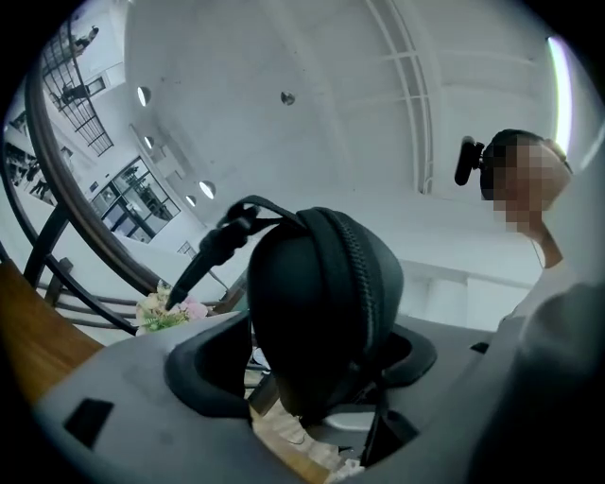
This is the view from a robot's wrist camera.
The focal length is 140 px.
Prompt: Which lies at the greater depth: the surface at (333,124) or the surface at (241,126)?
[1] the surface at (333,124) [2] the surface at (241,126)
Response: [2] the surface at (241,126)

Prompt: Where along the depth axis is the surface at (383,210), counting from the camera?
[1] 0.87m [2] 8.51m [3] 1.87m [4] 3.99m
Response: [3] 1.87m

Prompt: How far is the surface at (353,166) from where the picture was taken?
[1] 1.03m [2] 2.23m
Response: [2] 2.23m

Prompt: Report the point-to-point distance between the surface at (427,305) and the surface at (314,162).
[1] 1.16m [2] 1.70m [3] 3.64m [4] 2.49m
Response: [3] 3.64m

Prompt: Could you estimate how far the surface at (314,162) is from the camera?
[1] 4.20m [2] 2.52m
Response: [2] 2.52m

